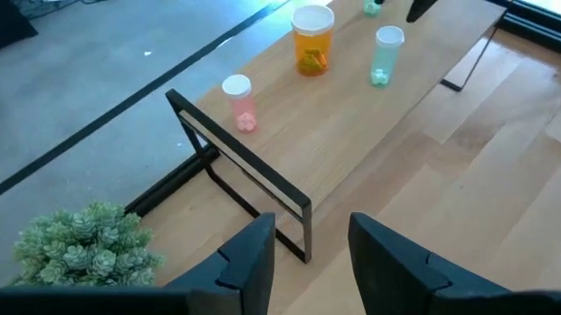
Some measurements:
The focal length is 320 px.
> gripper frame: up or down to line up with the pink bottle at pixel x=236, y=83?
up
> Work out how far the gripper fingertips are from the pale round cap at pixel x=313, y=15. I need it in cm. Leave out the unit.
29.0
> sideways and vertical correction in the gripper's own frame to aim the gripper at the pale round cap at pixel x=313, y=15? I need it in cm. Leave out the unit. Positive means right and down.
(2.4, -10.3)
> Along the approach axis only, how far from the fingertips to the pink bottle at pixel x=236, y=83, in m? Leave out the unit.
0.207
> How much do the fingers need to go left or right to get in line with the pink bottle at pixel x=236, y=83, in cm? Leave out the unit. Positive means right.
-5.2
